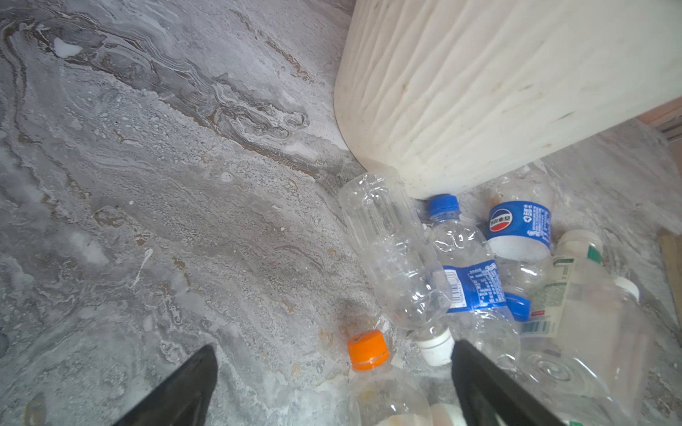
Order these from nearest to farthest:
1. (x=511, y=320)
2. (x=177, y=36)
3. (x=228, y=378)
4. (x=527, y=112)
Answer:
(x=527, y=112), (x=228, y=378), (x=511, y=320), (x=177, y=36)

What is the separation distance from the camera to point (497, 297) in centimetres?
21.7

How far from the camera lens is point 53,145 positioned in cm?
19.6

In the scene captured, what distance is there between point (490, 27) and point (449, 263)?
18.5 centimetres

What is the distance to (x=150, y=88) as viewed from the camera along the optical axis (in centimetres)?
23.1

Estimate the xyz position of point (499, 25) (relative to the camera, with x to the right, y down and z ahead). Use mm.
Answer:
(82, -90, 118)

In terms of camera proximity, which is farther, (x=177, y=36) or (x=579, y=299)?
(x=177, y=36)

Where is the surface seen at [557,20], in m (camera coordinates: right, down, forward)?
(0.099, -0.083, 0.106)

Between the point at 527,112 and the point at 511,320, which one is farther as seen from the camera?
the point at 511,320

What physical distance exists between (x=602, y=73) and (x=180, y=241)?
0.944ft

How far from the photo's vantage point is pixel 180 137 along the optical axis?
0.741ft

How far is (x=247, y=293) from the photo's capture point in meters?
0.207

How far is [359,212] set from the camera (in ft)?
0.682

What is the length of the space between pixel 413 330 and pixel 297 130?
8.59 inches

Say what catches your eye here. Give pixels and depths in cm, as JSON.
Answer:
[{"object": "orange-capped bottle", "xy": [368, 354], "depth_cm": 18.0}]

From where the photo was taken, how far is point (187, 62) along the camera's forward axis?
24.9cm

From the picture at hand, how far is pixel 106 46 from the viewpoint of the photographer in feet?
0.755

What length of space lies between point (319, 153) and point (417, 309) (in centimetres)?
17.5
